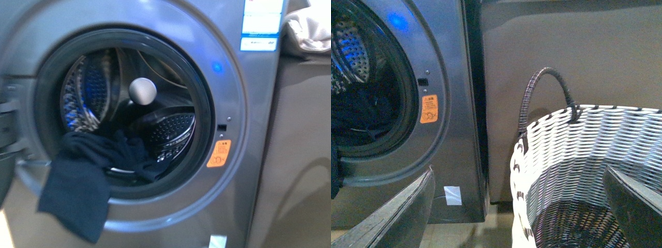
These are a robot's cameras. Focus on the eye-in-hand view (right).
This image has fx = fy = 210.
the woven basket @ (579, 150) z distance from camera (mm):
415
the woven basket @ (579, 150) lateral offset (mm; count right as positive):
158
